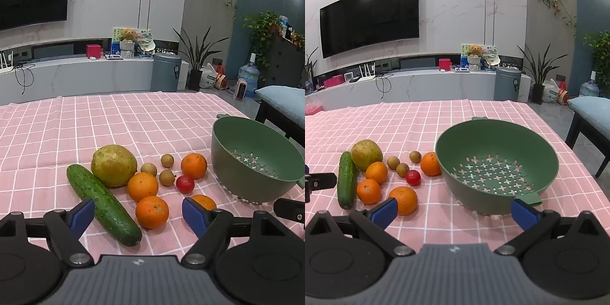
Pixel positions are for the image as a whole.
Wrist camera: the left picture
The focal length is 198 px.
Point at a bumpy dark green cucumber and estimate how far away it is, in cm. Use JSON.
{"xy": [103, 204], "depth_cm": 23.2}
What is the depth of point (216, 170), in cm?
31.3
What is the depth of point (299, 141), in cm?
55.8
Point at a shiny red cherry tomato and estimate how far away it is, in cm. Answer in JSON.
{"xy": [185, 184], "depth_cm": 29.5}
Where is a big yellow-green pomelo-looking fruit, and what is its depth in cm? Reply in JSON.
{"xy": [114, 165], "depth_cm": 26.7}
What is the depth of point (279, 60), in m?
2.037
